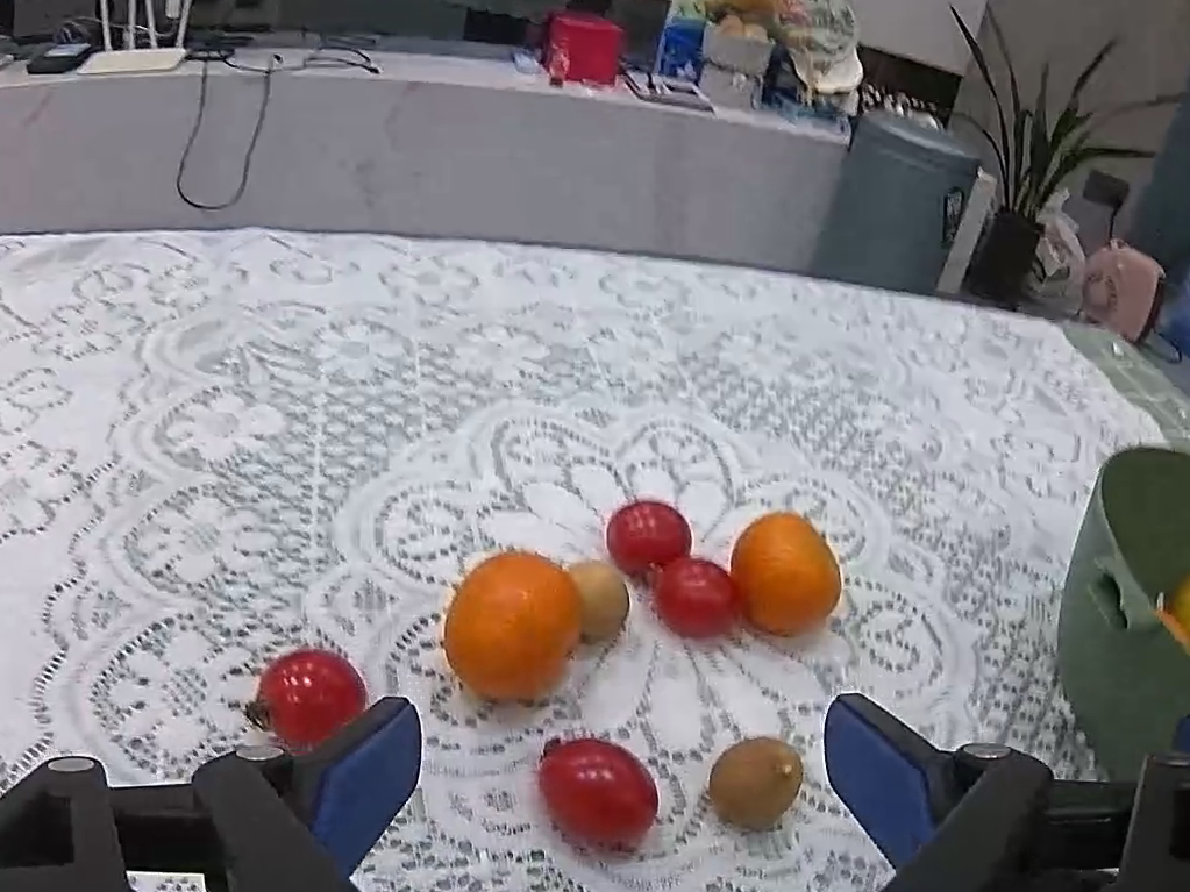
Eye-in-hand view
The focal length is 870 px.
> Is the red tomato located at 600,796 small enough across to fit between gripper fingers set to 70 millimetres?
Yes
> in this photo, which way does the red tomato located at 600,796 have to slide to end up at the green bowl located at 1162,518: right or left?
right
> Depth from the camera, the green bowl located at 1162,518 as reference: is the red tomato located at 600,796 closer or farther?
closer
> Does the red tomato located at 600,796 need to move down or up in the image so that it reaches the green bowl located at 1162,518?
up
